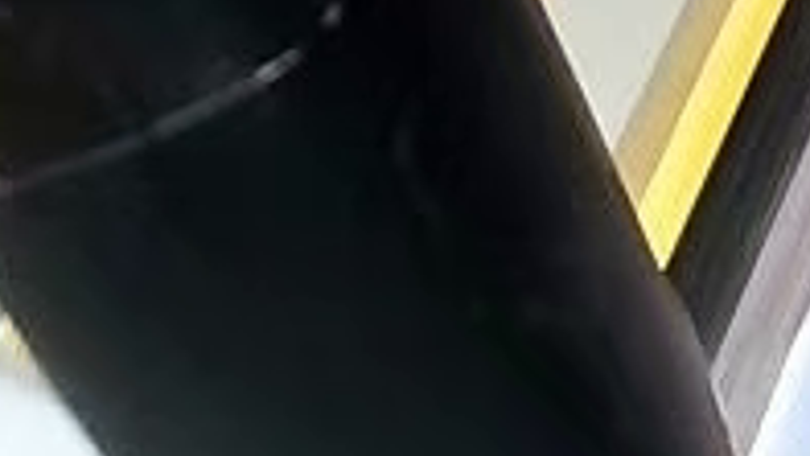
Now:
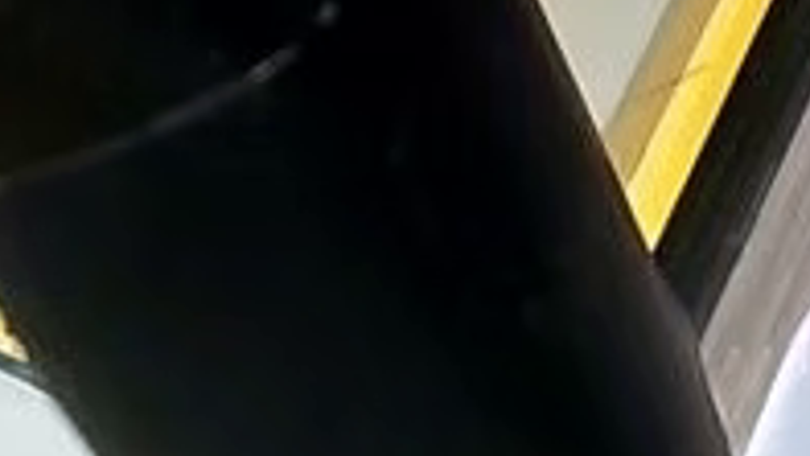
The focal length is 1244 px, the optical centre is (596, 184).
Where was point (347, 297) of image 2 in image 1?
on the gripper
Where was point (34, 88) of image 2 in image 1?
on the gripper
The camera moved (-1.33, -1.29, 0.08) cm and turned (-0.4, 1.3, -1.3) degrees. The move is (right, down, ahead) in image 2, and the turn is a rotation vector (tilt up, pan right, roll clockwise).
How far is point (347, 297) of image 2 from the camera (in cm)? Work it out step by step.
Same point in image 1: it moves with the camera, so can't triangulate
Estimated depth ≈ 5.6 cm
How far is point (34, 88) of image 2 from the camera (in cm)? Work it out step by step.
Same point in image 1: it moves with the camera, so can't triangulate
Estimated depth ≈ 5.2 cm
